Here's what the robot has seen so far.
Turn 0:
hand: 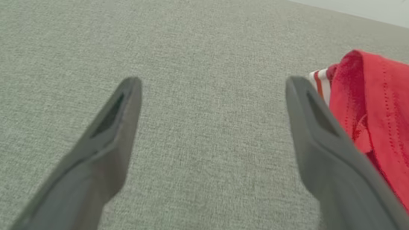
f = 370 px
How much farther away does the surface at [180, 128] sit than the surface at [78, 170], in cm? It's 15.6 centimetres farther away.
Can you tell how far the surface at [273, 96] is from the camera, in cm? The surface at [273, 96] sits about 26.6 centimetres away.
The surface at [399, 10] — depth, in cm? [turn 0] Roughly 60.6 centimetres.
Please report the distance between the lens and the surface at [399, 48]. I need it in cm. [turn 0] Its depth is about 37.3 centimetres.
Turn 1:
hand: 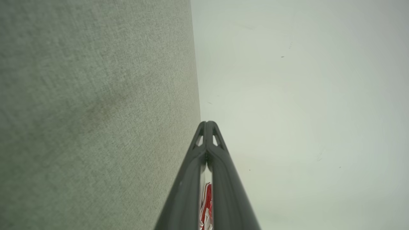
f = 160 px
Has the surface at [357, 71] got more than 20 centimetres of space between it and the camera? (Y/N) Y.
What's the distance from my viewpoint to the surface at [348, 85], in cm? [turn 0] 22.3 centimetres, roughly.
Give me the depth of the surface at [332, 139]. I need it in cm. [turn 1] Its depth is about 44.4 centimetres.
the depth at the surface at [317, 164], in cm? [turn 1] Looks like 46.7 centimetres.
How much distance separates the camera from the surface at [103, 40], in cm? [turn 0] Roughly 28.7 centimetres.
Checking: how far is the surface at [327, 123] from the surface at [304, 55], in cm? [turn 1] I'd say 20.6 centimetres.
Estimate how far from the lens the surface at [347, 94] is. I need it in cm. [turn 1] The surface at [347, 94] sits about 40.4 centimetres away.
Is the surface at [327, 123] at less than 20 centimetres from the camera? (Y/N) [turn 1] N.
